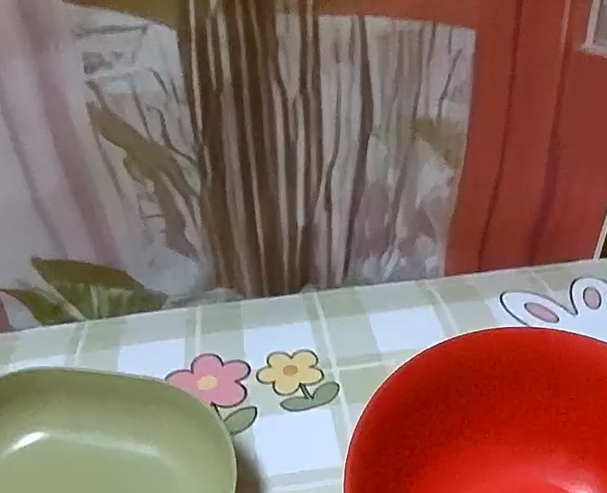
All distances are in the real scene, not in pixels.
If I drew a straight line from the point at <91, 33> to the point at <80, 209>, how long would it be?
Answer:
10.4 cm.
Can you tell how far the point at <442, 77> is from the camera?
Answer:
30.1 cm.
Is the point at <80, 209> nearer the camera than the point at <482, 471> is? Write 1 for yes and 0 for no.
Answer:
0
